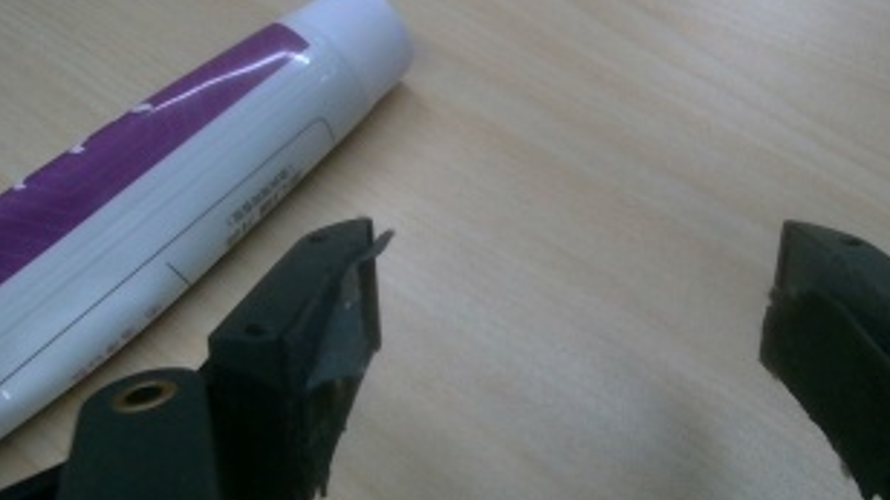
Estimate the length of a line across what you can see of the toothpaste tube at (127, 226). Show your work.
Real size ~ 3.5 cm
Edges: (71, 151), (178, 294)
Apparent size = sqrt((178 - 71)**2 + (294 - 151)**2) = 179 px
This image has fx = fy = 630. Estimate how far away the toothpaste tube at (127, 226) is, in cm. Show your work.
Distance = focal length * real size / apparent size = 630 * 3.5 / 179 = 12.3 cm
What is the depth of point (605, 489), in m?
0.12
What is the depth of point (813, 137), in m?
0.17
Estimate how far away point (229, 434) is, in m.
0.07
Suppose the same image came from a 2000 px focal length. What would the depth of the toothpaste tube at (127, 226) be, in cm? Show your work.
Distance = focal length * real size / apparent size = 2000 * 3.5 / 179 = 39.1 cm
